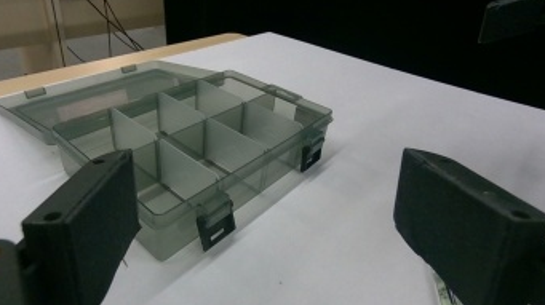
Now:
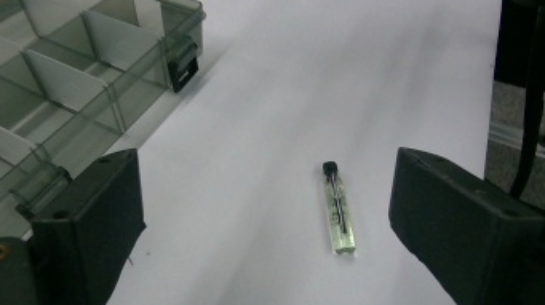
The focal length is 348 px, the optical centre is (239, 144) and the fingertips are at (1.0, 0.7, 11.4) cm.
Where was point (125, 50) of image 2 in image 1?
[268, 133]
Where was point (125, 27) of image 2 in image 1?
[275, 117]
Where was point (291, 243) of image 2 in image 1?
[403, 303]
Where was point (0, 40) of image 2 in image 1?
[189, 110]
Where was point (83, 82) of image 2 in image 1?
[245, 146]
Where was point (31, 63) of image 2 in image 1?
[206, 128]
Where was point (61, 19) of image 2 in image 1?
[229, 105]
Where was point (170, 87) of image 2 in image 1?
[297, 166]
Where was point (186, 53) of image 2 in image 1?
[317, 143]
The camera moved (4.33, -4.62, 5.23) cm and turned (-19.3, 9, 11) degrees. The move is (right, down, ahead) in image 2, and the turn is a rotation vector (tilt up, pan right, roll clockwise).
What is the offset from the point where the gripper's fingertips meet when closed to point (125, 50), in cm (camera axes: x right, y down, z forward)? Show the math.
In image 1: (268, 133)
Lens distortion: small
With the camera's turn undone = (268, 133) rotated by (19.3, -9, -11) degrees = (198, 10)
Parallax in x = 198 − 125 = 73 px
Pixels from centre = 198 − 239 = -41 px
Depth = (focal length × move right − pixels from centre × move ahead) ÷ parallax = (348 × 4.33 − (-41) × 5.23) ÷ 73 = (1506.84 − (-214.43)) ÷ 73 = 1721.27 ÷ 73 = 23.6 cm
Right of the camera = (x − centre x) × depth ÷ focal length = (125 − 239) × 23.6 ÷ 348 = -7.7 cm
Down from the camera = (y − centre y) × depth ÷ focal length = (50 − 144) × 23.6 ÷ 348 = -6.4 cm
From the fingertips = (right, down, depth) − fingertips = (-7.7, -6.4, 23.6) − (1.0, 0.7, 11.4) = (-8.7, -7.1, 12.2) cm
Would closing now pinch that exact spot? no
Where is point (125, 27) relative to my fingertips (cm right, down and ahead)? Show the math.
In image 1: (275, 117)
Lens distortion: small
With the camera's turn undone = (275, 117) rotated by (19.3, -9, -11) degrees = (202, -10)
Parallax in x = 202 − 125 = 77 px
Pixels from centre = 202 − 239 = -37 px
Depth = (focal length × move right − pixels from centre × move ahead) ÷ parallax = (348 × 4.33 − (-37) × 5.23) ÷ 77 = (1506.84 − (-193.51)) ÷ 77 = 1700.35 ÷ 77 = 22.1 cm
Right of the camera = (x − centre x) × depth ÷ focal length = (125 − 239) × 22.1 ÷ 348 = -7.2 cm
Down from the camera = (y − centre y) × depth ÷ focal length = (27 − 144) × 22.1 ÷ 348 = -7.4 cm
From the fingertips = (right, down, depth) − fingertips = (-7.2, -7.4, 22.1) − (1.0, 0.7, 11.4) = (-8.2, -8.1, 10.7) cm
Would closing now pinch that exact spot? no
